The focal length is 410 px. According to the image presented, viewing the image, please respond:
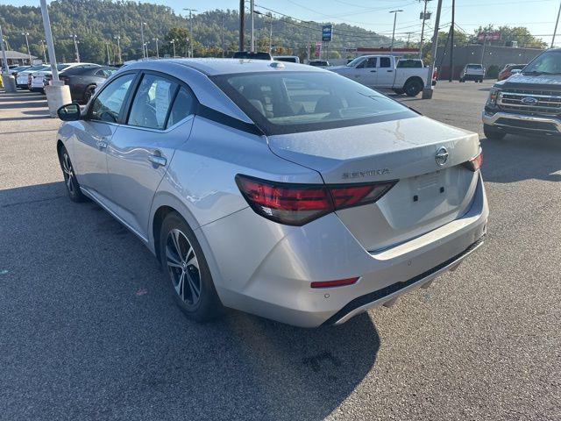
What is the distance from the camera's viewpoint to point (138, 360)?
2.45 m

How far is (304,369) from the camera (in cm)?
240

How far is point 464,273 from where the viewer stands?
11.6 ft

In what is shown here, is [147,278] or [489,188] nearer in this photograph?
[147,278]

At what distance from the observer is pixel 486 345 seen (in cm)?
262

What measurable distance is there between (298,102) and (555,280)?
262 centimetres

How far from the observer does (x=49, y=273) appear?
11.3 ft

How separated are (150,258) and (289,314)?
2.04 metres

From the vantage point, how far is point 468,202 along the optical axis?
2707 millimetres

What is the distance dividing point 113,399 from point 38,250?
2.30m

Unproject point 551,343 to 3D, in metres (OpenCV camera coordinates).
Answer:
(1.75, 0.86, 2.64)

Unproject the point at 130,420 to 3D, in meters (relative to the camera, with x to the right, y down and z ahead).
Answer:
(-0.75, 1.05, 2.04)

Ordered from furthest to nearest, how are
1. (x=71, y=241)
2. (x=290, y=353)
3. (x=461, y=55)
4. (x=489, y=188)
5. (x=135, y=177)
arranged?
(x=461, y=55)
(x=489, y=188)
(x=71, y=241)
(x=135, y=177)
(x=290, y=353)

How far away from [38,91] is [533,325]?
875 inches

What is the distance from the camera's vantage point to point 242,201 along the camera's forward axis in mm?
2094

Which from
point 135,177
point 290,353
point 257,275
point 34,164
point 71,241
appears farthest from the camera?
point 34,164

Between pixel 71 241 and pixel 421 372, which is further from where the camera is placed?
pixel 71 241

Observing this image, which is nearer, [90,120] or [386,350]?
[386,350]

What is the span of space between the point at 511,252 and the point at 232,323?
2.81 m

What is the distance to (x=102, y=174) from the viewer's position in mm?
3848

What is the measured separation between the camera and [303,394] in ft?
7.30

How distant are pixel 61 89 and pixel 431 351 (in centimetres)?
1368

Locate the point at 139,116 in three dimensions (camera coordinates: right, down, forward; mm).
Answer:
(-1125, -754, 3277)
